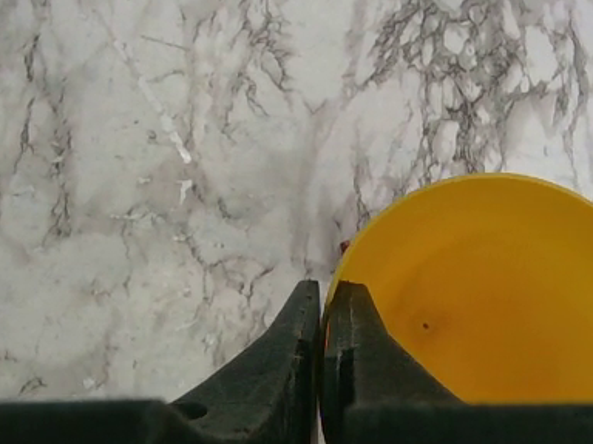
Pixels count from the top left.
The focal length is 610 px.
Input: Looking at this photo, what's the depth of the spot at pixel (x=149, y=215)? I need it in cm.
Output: Somewhere near 39 cm.
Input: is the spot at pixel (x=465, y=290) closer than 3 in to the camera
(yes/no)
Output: No.
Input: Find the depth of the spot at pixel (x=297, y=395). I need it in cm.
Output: The depth is 8 cm.
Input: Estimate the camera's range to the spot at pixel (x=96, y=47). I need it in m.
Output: I'd estimate 0.40 m.
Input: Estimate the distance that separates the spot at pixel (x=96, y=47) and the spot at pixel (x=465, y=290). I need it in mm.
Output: Somewhere around 312 mm.
